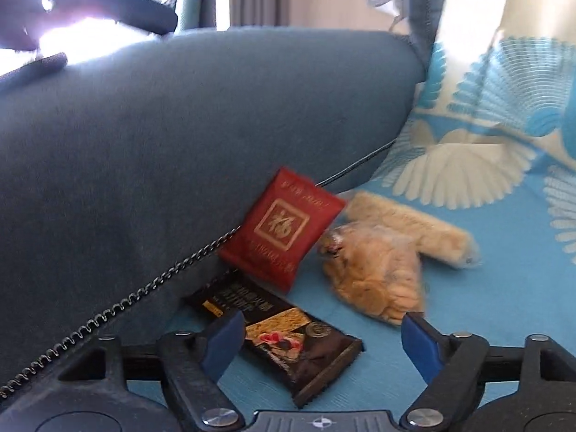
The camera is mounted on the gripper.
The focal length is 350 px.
<question>How long is the red packet in reality? In cm, please. No need to be exact. Tell me briefly.</question>
<answer>Estimated 8 cm.</answer>
<question>In this picture, how far from the camera is the dark blue cushion? In cm, please. No need to be exact. Tell me briefly.</question>
<answer>16 cm from the camera.</answer>
<question>Please tell me the depth of the red packet as seen from the camera. In cm, please. No need to be exact. Tell me briefly.</question>
<answer>It's about 24 cm away.</answer>
<question>how far away is the blue fan-patterned cloth from the camera in this shot
In cm, please. No need to be exact. Tell me briefly.</question>
<answer>About 26 cm from the camera.</answer>
